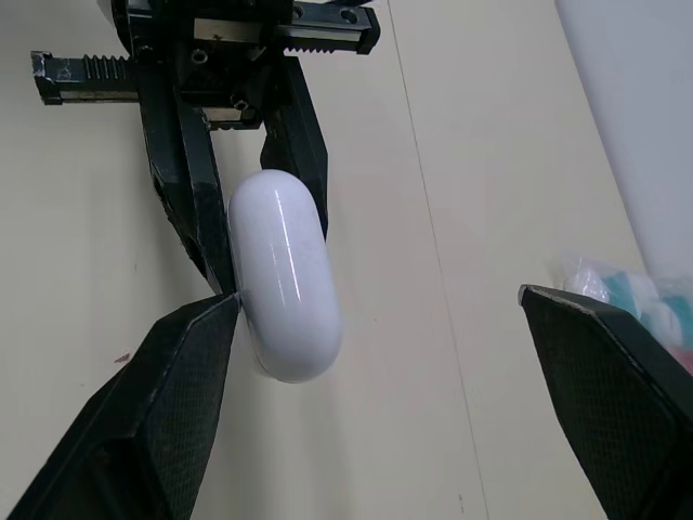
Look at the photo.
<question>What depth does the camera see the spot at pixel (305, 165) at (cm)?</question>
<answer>13.5 centimetres</answer>
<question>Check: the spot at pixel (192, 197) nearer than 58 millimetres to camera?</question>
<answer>no</answer>
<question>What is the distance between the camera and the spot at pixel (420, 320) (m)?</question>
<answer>0.316 metres</answer>
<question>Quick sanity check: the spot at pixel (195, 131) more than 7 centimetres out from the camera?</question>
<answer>yes</answer>
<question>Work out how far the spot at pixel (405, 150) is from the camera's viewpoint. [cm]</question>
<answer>35.3 centimetres</answer>
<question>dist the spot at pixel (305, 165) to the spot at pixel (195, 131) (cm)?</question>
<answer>3.4 centimetres</answer>
